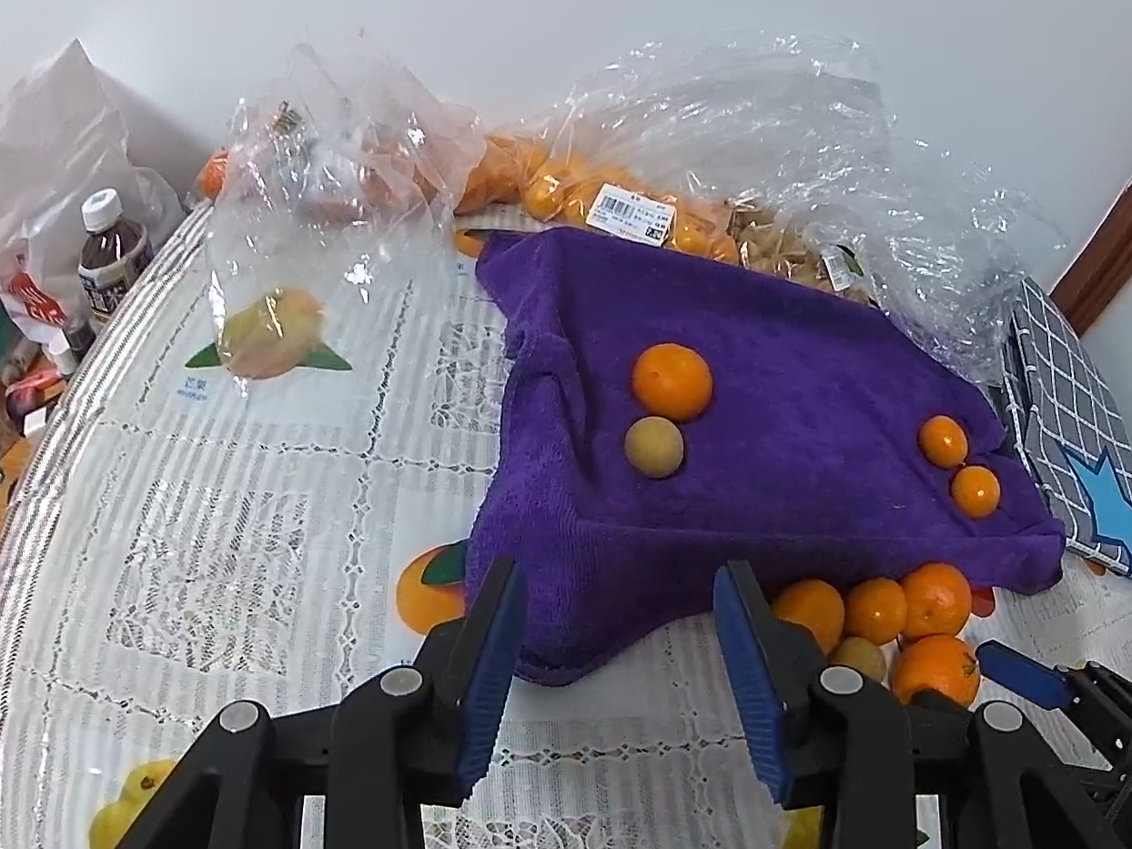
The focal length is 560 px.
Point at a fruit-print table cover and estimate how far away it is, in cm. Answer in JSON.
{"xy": [266, 530], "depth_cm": 18.4}
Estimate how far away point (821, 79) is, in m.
0.39
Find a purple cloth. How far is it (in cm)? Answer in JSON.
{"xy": [775, 384], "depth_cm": 33.7}
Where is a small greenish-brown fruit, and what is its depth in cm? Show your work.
Location: (654, 448)
Edges: (633, 425), (678, 470)
Size in pixels = sqrt((678 - 633)^2 + (470 - 425)^2) = 64 px
Real size ≈ 2.8 cm
Depth = focal length * real size / size in pixels = 560 * 2.8 / 64 = 24.5 cm
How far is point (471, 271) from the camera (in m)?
0.32
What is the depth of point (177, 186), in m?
0.38
